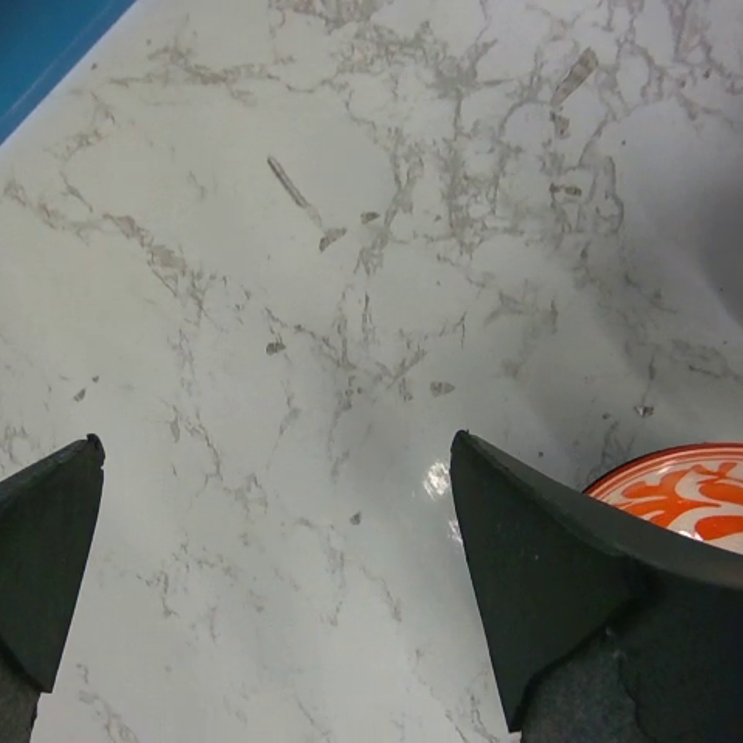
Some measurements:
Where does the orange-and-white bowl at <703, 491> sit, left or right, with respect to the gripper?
right
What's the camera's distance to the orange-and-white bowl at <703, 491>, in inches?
7.9
